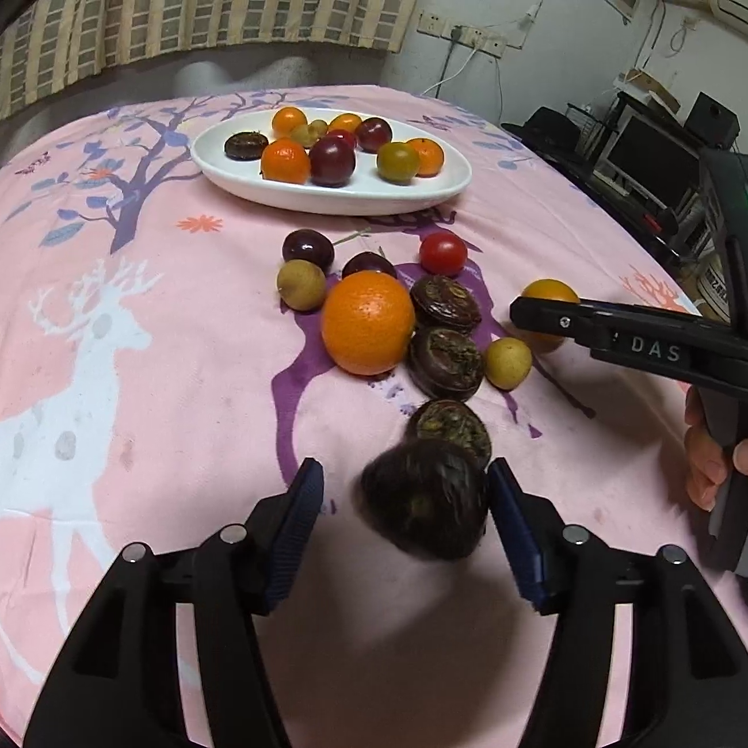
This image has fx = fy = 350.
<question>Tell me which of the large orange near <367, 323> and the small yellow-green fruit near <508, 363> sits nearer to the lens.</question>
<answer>The large orange</answer>
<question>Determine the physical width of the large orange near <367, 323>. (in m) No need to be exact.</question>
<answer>0.04 meters</answer>
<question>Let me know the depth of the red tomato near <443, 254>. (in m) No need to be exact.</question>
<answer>0.21 meters</answer>
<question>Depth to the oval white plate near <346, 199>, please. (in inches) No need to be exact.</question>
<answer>8 inches</answer>
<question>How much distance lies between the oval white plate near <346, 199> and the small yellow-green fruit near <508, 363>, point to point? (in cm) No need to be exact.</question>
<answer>14 centimeters</answer>
